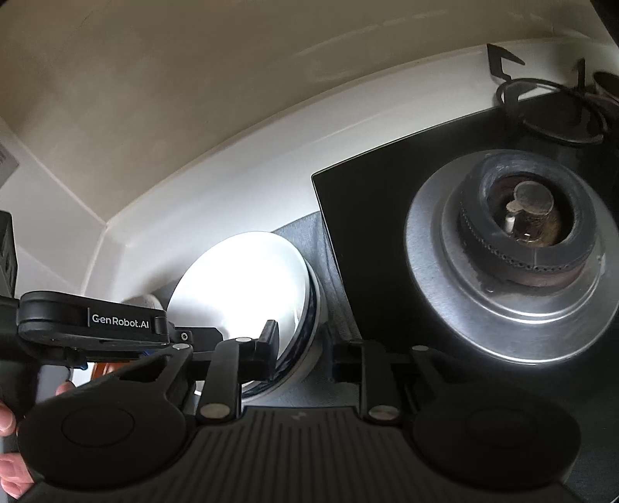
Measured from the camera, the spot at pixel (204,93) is 31.0 centimetres away.
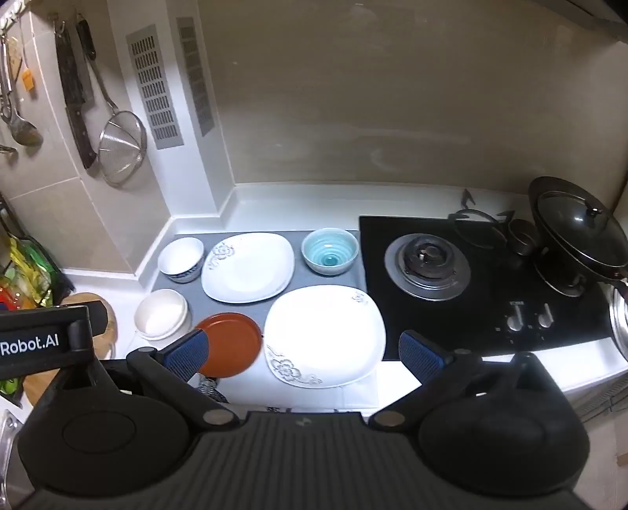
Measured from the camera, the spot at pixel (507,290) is 57.2 centimetres away.
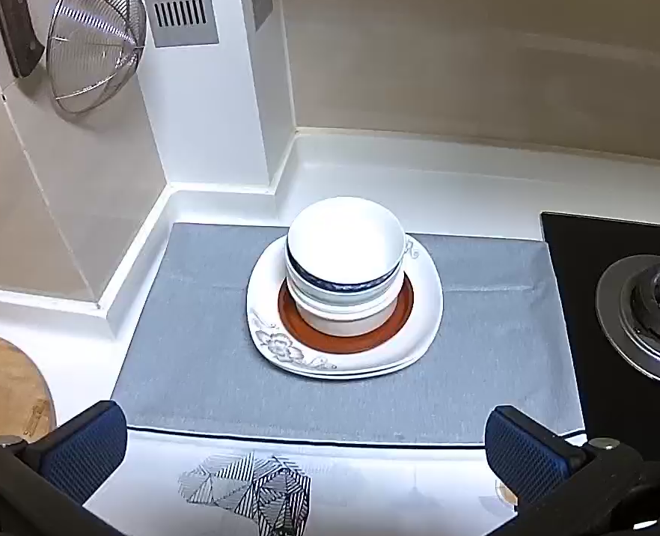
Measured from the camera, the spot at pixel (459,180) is 81.7 centimetres away.
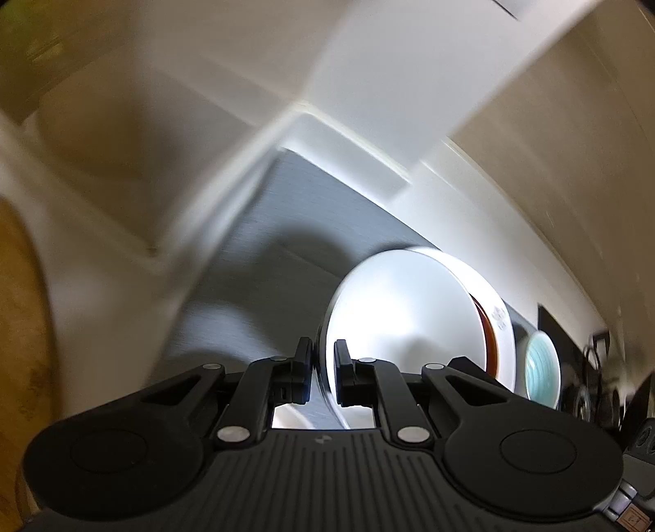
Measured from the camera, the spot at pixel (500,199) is 44.7 centimetres away.
